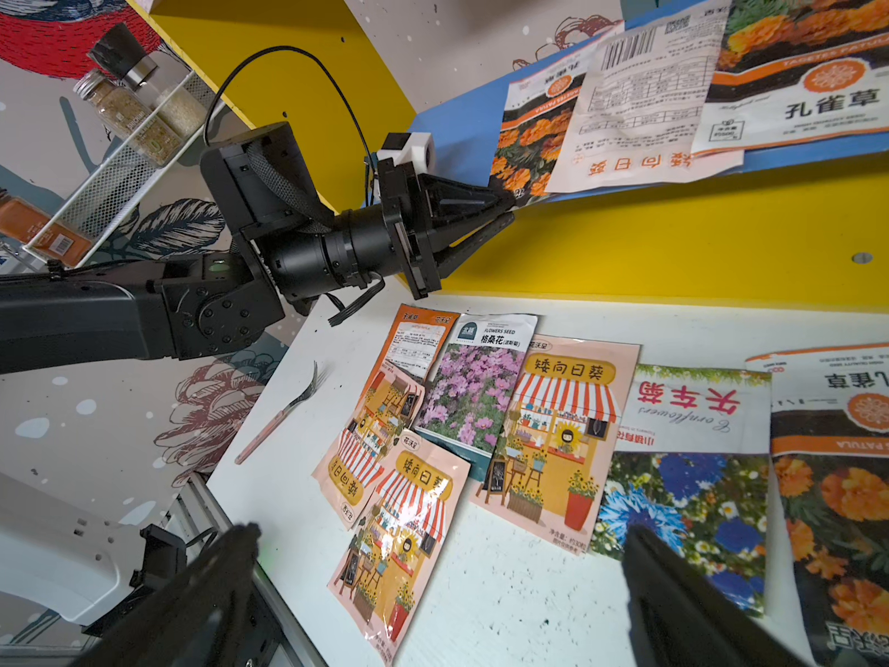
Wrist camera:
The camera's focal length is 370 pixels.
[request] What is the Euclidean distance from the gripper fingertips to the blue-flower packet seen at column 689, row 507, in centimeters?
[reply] 25 cm.
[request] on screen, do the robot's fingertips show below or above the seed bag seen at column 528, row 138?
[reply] Below.
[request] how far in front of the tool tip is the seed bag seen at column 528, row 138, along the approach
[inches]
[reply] 12 in.
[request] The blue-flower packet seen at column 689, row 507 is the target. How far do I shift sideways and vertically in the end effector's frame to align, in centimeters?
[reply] 17 cm right; 13 cm down.
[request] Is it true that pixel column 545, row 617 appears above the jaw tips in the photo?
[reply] No.
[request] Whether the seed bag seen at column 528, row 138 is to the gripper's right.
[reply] Yes.
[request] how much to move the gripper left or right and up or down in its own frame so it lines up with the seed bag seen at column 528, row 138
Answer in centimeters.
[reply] 8 cm right; 8 cm up.
